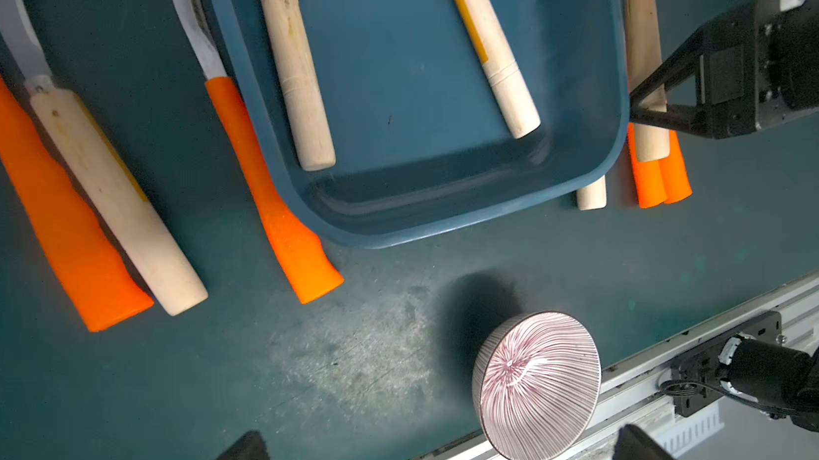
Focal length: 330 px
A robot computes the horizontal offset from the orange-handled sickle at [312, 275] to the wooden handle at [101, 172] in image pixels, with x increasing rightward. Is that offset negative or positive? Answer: negative
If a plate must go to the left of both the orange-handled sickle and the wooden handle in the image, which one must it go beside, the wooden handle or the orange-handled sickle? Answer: the wooden handle
